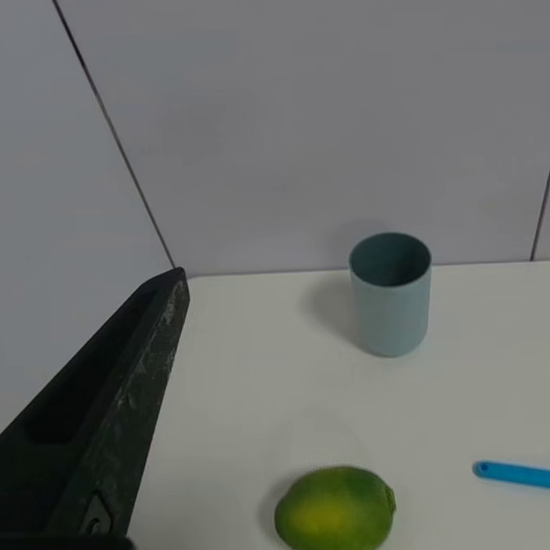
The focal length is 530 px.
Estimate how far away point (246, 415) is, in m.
0.49
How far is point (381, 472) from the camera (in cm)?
43.6
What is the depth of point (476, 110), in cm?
44.1
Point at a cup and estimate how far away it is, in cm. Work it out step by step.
Position in the image: (389, 262)
Edges: (389, 232), (389, 356)
Size in pixels = 356 - 232 = 124 px
True size: about 11.7 cm
Distance = focal length * true size / size in pixels = 530 * 11.7 / 124 = 50.0 cm
